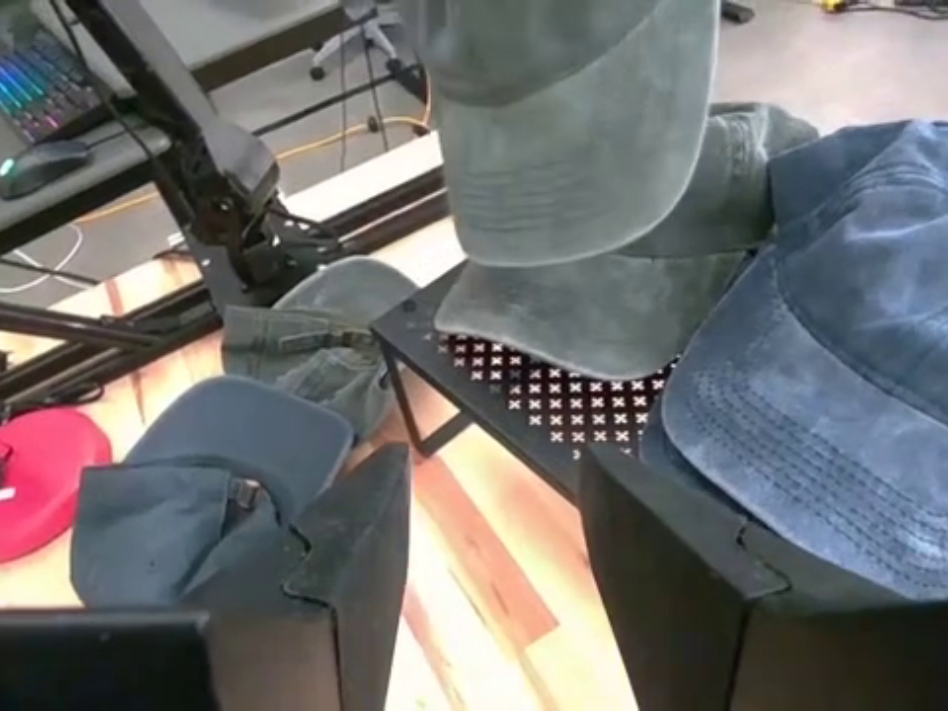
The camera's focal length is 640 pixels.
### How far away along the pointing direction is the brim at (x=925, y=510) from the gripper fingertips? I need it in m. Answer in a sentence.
Measured along the approach axis, the fingertips are short of the brim at (x=925, y=510) by 0.108 meters.

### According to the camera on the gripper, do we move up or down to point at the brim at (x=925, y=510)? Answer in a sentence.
In the camera picture, the jaws need to travel toward the brim at (x=925, y=510) by going down.

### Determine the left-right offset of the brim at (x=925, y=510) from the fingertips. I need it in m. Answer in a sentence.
The arm's lateral step to align the jaws with the brim at (x=925, y=510) is 0.172 meters right.

